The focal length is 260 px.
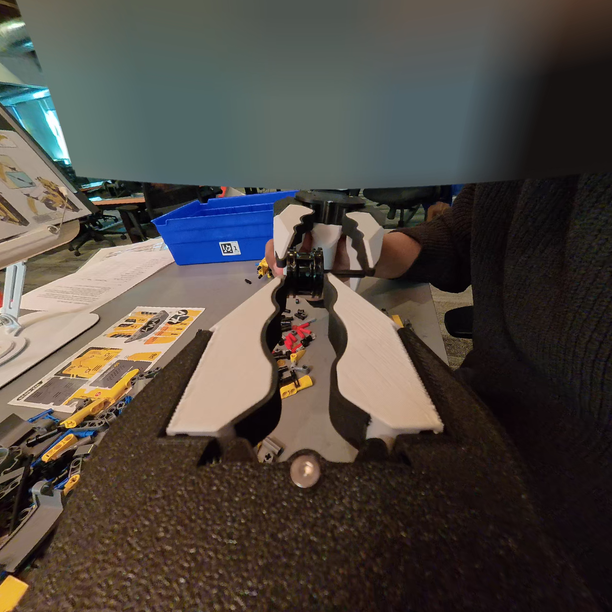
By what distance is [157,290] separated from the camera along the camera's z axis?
1.613 feet

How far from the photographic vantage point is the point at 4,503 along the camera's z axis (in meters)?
0.192

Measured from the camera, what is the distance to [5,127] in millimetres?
356

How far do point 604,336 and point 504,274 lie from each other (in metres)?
0.080

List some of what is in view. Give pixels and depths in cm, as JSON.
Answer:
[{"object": "grey table", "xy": [204, 288], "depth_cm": 47.5}, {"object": "stand", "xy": [35, 242], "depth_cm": 33.1}, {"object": "black axle", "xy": [350, 272], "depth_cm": 16.2}, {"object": "sticker sheet", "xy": [130, 346], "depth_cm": 35.0}, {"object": "blue bin", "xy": [204, 234], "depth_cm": 53.4}]

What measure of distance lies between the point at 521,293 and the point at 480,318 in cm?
8.5

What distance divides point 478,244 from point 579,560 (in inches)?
8.66

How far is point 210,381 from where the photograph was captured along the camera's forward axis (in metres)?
0.075

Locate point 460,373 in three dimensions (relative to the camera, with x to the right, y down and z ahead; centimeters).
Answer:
(17.3, 7.5, 29.3)

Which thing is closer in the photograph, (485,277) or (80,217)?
(485,277)

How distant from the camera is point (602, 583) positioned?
143mm

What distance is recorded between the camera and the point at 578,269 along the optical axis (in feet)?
0.447

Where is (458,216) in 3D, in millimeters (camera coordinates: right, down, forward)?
(209, -123, 355)

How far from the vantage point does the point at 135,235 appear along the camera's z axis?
220.8 cm

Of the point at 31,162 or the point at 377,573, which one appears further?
the point at 31,162

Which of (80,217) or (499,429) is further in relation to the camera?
(80,217)

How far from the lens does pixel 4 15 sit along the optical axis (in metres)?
4.013

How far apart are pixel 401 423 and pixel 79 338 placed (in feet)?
1.539
